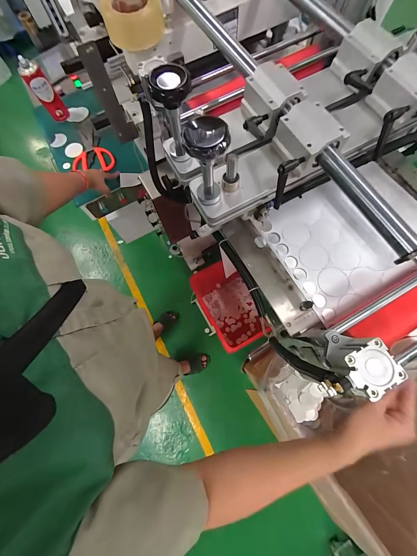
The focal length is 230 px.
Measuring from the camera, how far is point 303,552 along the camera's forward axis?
1167mm

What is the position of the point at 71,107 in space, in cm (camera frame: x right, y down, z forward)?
(-52.2, -64.8, 85.8)

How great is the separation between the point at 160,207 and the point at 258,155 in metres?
0.386

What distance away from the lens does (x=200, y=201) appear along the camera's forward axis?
361 millimetres

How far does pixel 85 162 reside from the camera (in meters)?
0.803

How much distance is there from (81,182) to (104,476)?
0.631 meters

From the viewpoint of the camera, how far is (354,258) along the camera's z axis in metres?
0.498

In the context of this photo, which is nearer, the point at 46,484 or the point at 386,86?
the point at 46,484

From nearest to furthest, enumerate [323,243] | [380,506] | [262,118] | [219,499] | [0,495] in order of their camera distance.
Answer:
[0,495] → [219,499] → [262,118] → [323,243] → [380,506]

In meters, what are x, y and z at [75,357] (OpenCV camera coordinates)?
(-0.154, 0.092, 0.262)

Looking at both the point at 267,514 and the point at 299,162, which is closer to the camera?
the point at 299,162

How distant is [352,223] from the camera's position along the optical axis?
0.543m

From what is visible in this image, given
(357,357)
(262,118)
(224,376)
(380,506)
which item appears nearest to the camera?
(357,357)

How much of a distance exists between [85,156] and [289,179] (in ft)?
2.495

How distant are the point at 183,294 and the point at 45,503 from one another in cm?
136.7

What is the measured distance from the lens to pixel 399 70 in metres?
0.358

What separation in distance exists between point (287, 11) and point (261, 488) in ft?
3.270

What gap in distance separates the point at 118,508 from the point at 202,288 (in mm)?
1120

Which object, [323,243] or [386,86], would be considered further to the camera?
[323,243]

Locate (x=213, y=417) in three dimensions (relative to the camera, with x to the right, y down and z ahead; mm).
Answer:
(27, 793, 1278)

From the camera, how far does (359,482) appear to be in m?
0.807

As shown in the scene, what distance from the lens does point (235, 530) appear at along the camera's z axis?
4.468 ft

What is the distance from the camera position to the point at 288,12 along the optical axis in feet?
1.849
